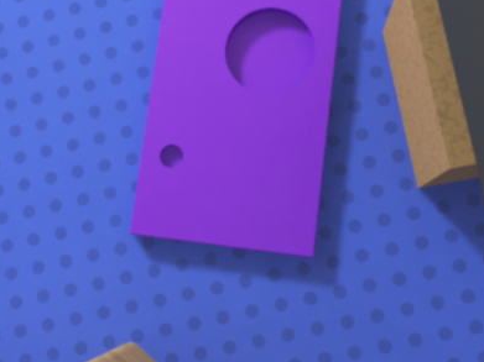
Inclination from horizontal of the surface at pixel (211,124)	0 degrees
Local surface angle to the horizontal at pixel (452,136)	0 degrees
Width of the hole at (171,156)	1cm
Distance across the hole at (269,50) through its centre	4cm
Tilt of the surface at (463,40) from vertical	29 degrees
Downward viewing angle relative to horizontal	82 degrees
